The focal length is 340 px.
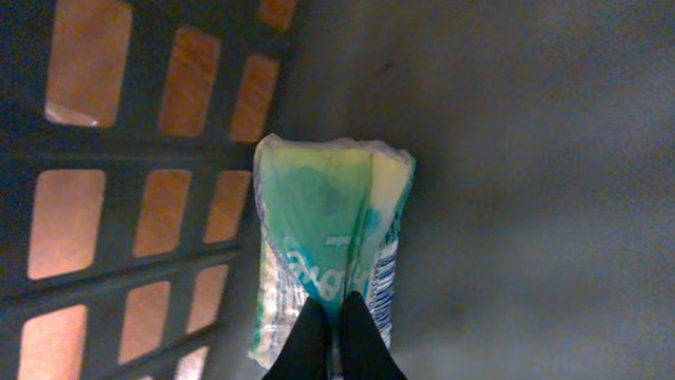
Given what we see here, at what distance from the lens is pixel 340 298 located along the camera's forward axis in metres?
0.09

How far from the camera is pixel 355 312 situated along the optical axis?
0.08 m

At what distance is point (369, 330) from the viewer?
7.3 centimetres

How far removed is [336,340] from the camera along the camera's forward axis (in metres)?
0.07
